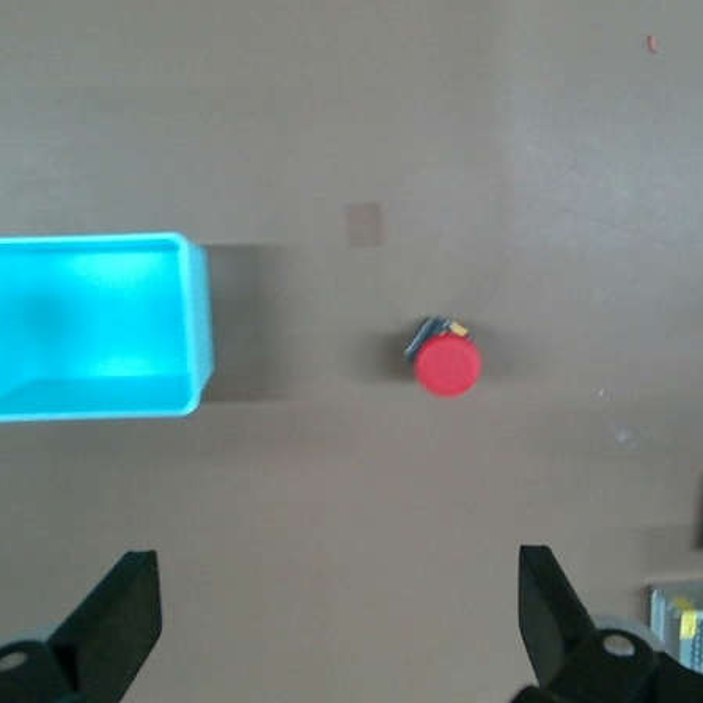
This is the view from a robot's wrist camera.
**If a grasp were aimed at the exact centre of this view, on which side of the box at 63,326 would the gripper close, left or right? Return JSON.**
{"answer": "right"}

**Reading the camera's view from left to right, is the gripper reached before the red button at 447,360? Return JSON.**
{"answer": "yes"}

